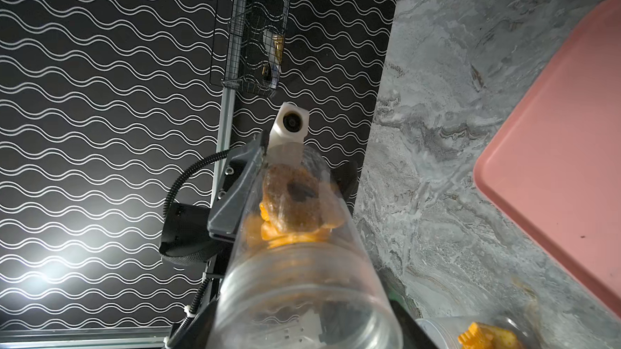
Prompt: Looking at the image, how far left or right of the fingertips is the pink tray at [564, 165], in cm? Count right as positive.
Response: 27.7

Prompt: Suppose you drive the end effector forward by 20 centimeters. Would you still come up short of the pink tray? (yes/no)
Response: no

